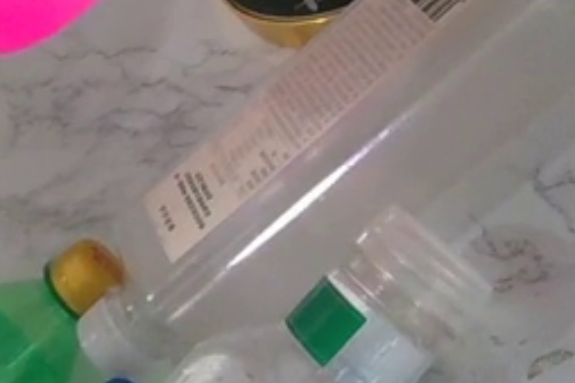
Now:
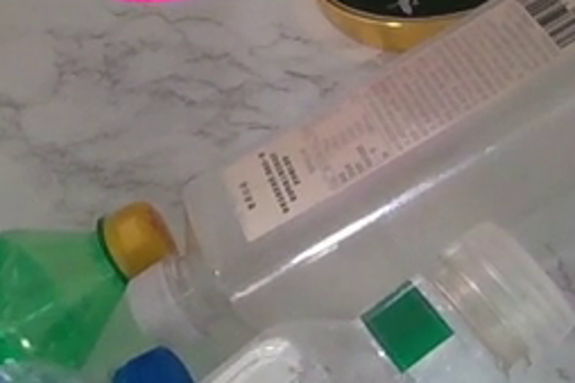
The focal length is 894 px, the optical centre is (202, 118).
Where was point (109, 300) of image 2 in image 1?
[70, 340]
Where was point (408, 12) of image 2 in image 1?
[314, 9]
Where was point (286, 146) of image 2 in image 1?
[198, 162]
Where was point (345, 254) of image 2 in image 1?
[269, 258]
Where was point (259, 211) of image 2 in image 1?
[178, 232]
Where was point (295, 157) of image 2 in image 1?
[206, 172]
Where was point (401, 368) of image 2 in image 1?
[322, 363]
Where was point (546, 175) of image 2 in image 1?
[452, 147]
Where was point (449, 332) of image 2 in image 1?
[362, 320]
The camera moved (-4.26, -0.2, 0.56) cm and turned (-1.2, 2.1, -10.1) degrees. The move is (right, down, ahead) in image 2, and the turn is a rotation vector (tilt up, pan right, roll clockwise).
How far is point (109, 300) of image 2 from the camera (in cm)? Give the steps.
Match in image 1: (70, 340)
Lens distortion: small
Without the rotation = (70, 340) rotated by (1.2, -2.1, 10.1) degrees = (2, 292)
Disparity in x = 2 - 109 = -107 px
Pixels from centre = 2 - 202 = -200 px
Depth = (focal length * move right - pixels from centre * move ahead) / disparity = (894 * (-4.26) - (-200) * 0.56) / (-107) = (-3808.44 - (-112)) / (-107) = -3696.44 / (-107) = 34.5 cm
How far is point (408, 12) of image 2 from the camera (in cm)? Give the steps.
Match in image 1: (314, 9)
Lens distortion: small
Without the rotation = (314, 9) rotated by (1.2, -2.1, 10.1) degrees = (300, 9)
Disparity in x = 300 - 408 = -108 px
Pixels from centre = 300 - 202 = 98 px
Depth = (focal length * move right - pixels from centre * move ahead) / disparity = (894 * (-4.26) - 98 * 0.56) / (-108) = (-3808.44 - 54.88) / (-108) = -3863.32 / (-108) = 35.8 cm
